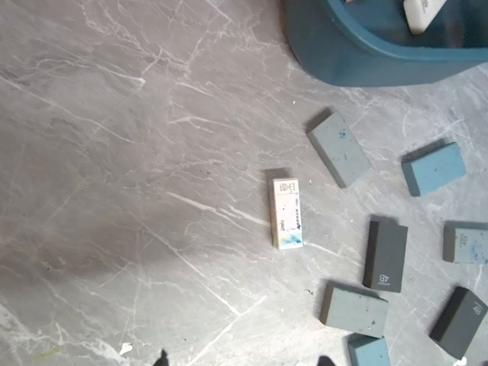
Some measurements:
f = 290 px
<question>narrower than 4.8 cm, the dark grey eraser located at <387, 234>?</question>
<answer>yes</answer>
